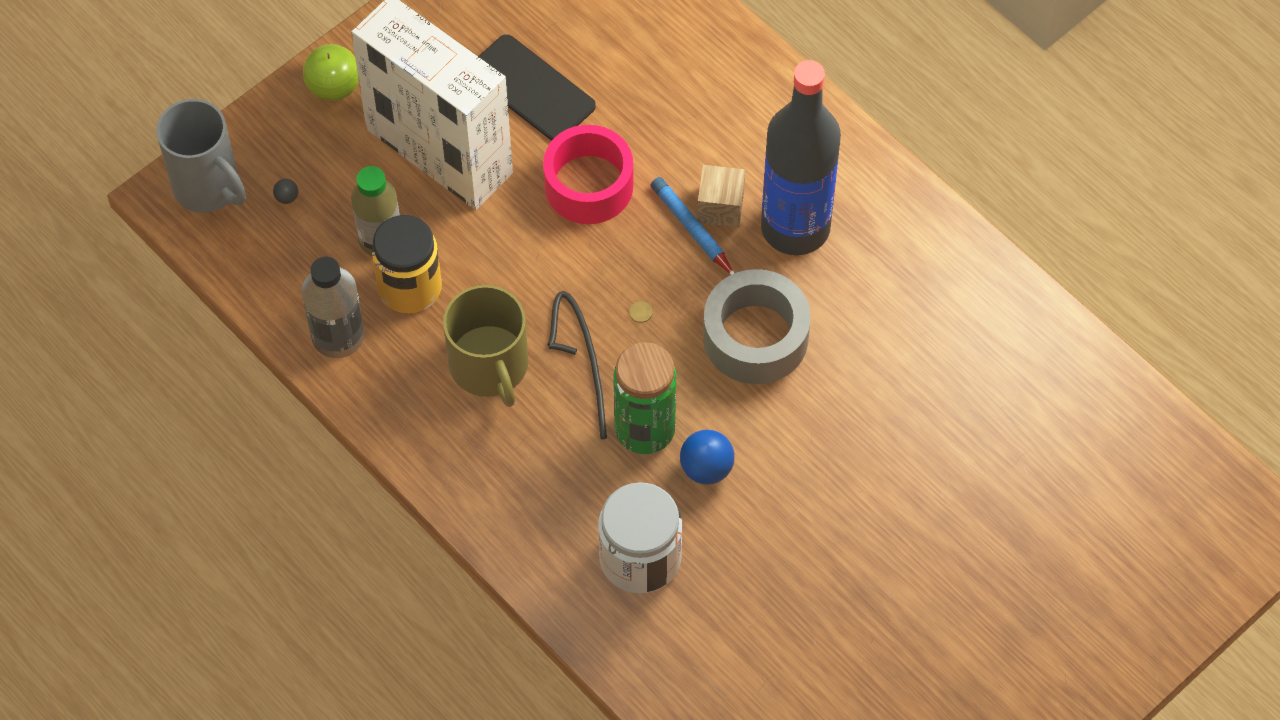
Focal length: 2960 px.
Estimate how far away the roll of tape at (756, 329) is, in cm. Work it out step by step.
Physical span: about 12.2 cm
Endpoints: (753, 383), (760, 270)
Span in the image = sqrt((760 - 753)^2 + (383 - 270)^2) = 113 px
Distance from the camera = focal length * physical span / span in the image = 2960 * 12.2 / 113 = 319.6 cm
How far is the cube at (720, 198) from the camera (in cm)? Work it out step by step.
Physical span: about 6.3 cm
Endpoints: (717, 224), (724, 167)
Span in the image = sqrt((724 - 717)^2 + (224 - 167)^2) = 57 px
Distance from the camera = focal length * physical span / span in the image = 2960 * 6.3 / 57 = 327.2 cm
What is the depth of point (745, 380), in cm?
311.8
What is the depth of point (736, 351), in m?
3.09
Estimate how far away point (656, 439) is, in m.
3.05
